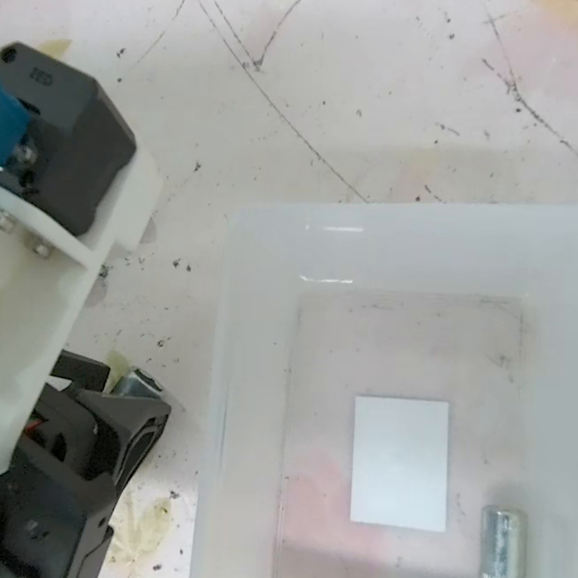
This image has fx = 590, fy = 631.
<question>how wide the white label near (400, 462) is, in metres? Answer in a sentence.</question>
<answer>To fit around the white label near (400, 462), the fingers should spread 0.036 metres.</answer>
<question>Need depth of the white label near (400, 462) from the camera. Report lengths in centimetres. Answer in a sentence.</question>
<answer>Measured from the camera, the white label near (400, 462) is 23.0 centimetres away.</answer>
